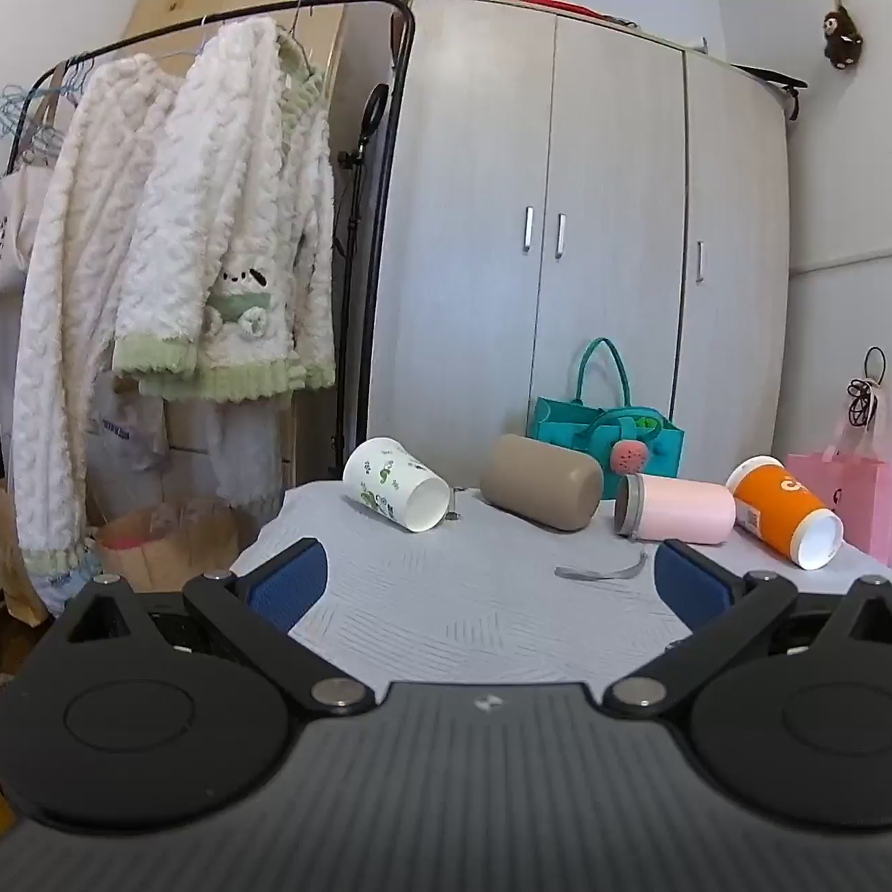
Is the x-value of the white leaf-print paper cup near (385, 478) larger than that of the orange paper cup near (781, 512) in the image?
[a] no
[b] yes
a

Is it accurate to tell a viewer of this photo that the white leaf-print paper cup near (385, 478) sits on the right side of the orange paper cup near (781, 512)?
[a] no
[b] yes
a

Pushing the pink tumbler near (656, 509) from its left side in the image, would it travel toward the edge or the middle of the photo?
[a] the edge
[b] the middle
a

